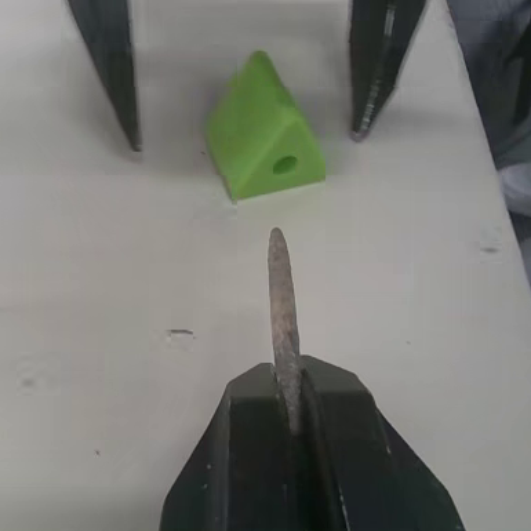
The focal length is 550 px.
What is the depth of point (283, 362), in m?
0.09
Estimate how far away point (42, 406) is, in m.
0.14
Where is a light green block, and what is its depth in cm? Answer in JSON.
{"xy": [259, 137], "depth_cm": 15.5}
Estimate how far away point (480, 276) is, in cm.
16.1
